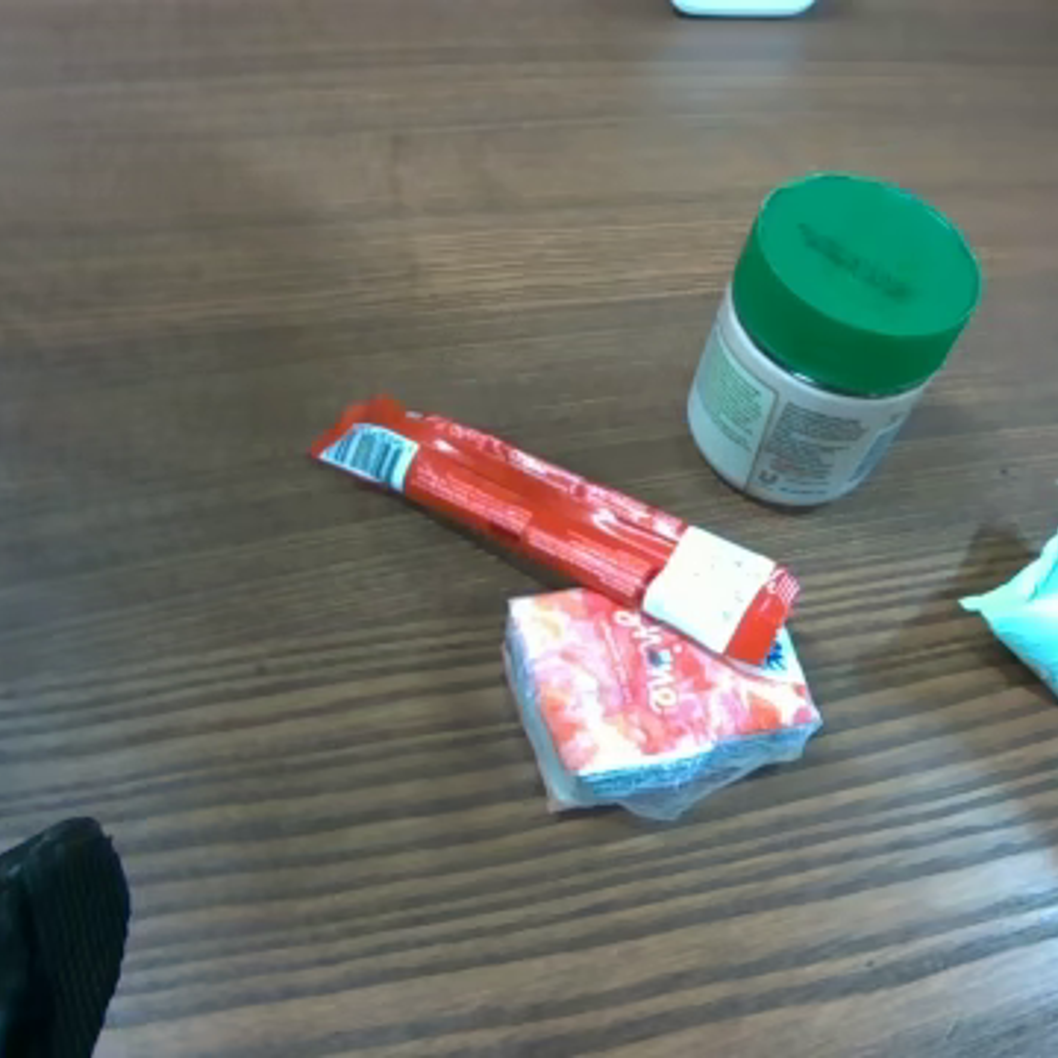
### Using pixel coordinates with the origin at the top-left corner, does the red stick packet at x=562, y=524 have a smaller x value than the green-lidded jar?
yes

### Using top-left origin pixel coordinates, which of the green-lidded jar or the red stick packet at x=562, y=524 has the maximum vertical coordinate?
the red stick packet

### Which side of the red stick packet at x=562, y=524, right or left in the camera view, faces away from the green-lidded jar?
left

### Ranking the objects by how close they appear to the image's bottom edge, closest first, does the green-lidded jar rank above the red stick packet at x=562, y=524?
no

